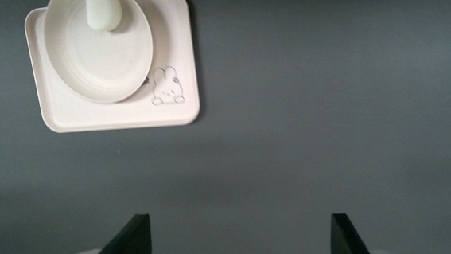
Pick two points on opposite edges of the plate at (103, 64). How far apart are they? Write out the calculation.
True size: about 18.8 cm
Opposite edges: (44, 40), (152, 40)
Apparent size = 152 - 44 = 108 px
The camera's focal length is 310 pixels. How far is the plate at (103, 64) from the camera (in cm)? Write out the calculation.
Distance = focal length * true size / apparent size = 310 * 18.8 / 108 = 54.0 cm
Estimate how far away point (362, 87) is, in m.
0.478
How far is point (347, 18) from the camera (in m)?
0.465
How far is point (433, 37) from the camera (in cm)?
45.1
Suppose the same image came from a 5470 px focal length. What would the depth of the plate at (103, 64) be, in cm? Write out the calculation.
Distance = focal length * true size / apparent size = 5470 * 18.8 / 108 = 952.2 cm
